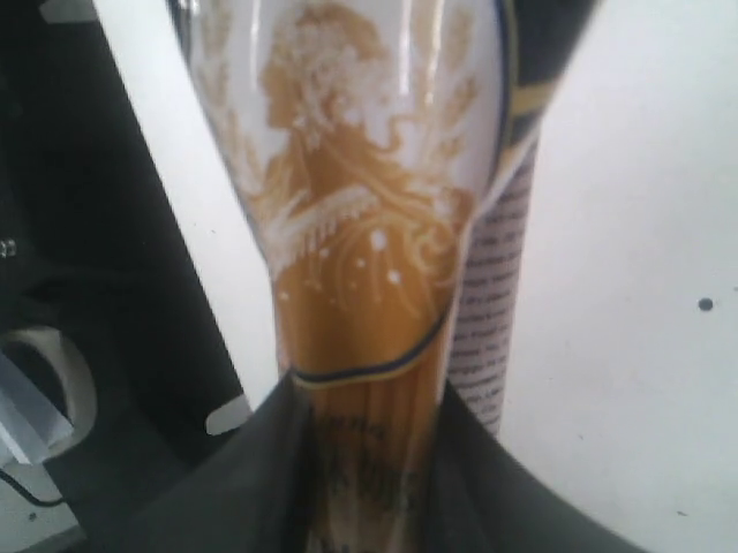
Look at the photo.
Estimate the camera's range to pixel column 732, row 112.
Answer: roughly 17.5 centimetres
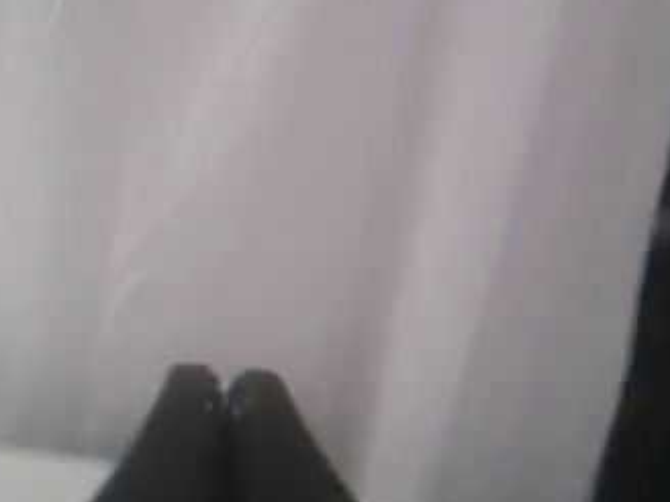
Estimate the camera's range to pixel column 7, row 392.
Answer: roughly 84.0 centimetres
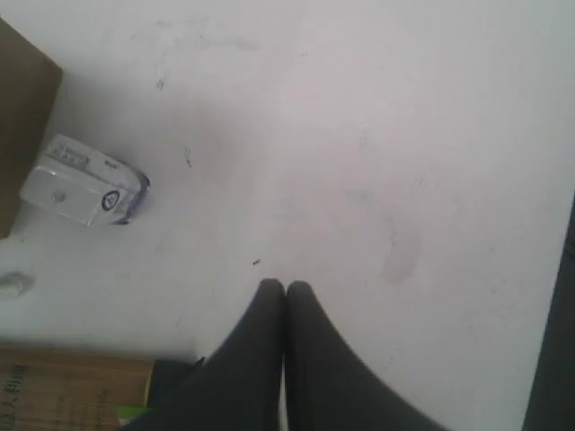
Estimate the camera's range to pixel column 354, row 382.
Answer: roughly 7.3 centimetres
